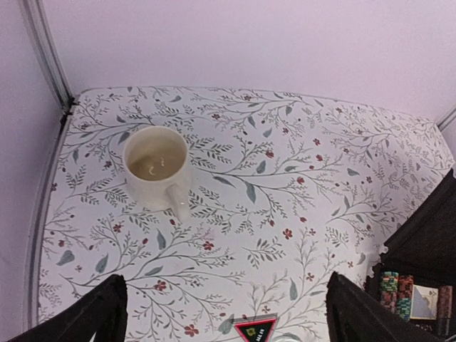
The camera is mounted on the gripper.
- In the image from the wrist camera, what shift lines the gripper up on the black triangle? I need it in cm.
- Slide 3.8 centimetres right and 23.9 centimetres down.
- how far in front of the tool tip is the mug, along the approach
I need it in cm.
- Still 28.0 centimetres.
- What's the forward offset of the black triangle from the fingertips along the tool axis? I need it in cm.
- Close to 9.6 centimetres.
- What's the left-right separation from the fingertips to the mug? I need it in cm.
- 11.2 centimetres left to line up with the mug.
